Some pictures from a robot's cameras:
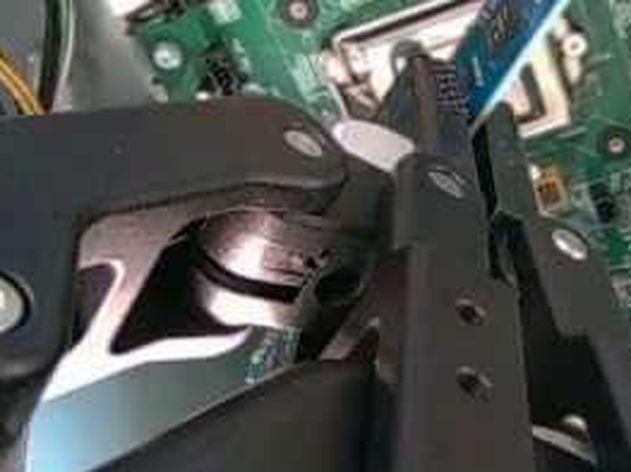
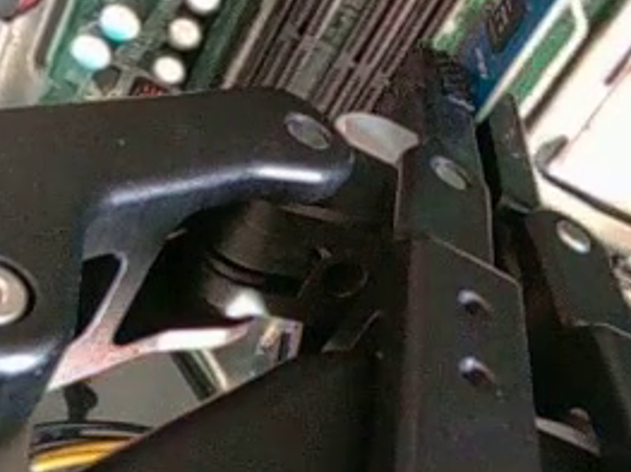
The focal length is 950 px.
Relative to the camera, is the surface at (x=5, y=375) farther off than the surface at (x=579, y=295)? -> No.
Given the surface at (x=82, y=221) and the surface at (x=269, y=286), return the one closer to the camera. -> The surface at (x=82, y=221).
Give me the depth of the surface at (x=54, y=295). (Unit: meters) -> About 0.078 meters.
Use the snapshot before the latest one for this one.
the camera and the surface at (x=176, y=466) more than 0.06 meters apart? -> Yes.
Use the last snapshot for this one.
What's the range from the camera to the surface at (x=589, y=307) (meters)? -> About 0.114 meters.
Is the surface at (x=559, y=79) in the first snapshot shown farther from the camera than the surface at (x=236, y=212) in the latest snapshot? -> Yes.
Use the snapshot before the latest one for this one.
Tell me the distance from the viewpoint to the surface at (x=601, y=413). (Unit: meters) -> About 0.095 meters.
